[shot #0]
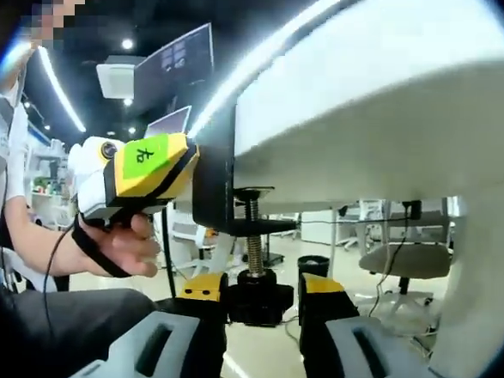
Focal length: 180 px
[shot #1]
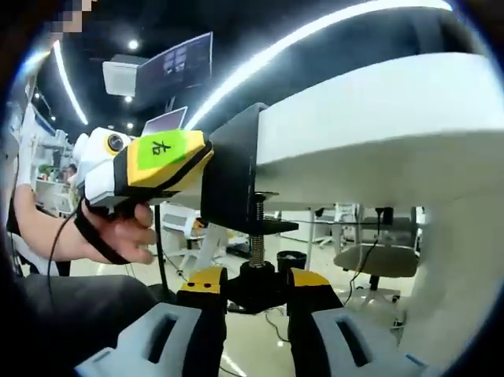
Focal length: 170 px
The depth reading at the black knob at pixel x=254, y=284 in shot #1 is 8.6 cm.
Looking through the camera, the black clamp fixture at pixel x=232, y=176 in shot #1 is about 7.3 cm away.
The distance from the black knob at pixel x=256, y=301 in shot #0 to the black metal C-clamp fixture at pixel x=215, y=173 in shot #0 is 6.5 cm.
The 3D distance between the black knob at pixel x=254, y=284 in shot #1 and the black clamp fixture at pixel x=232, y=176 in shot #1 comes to 6.3 cm.
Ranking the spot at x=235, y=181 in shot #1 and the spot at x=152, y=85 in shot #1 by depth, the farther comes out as the spot at x=152, y=85 in shot #1.
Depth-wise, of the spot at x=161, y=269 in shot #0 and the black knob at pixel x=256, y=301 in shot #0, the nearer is the black knob at pixel x=256, y=301 in shot #0.
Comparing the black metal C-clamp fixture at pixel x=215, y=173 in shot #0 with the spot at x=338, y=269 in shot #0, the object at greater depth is the spot at x=338, y=269 in shot #0.
